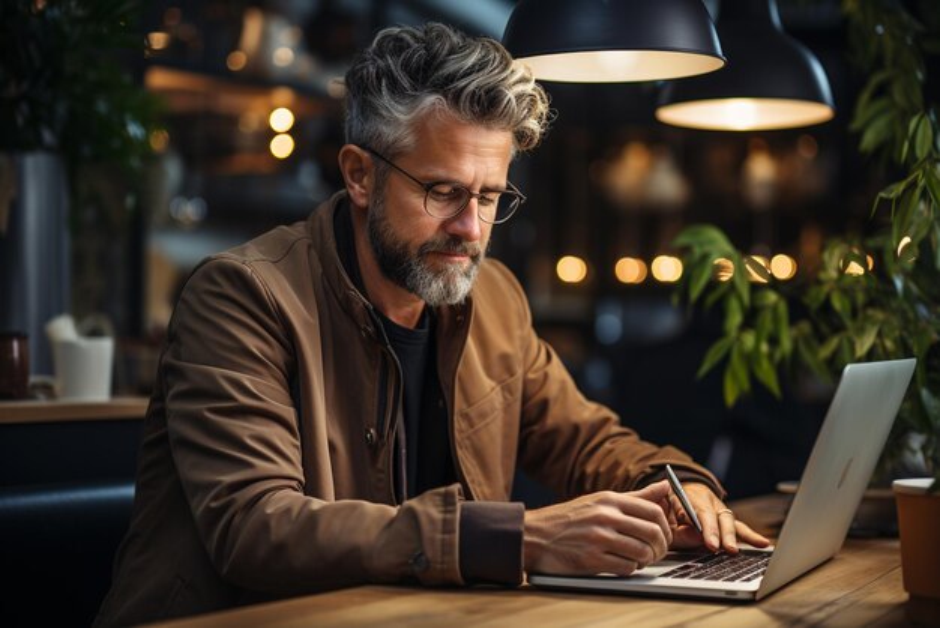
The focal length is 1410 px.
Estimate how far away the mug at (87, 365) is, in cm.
317.4
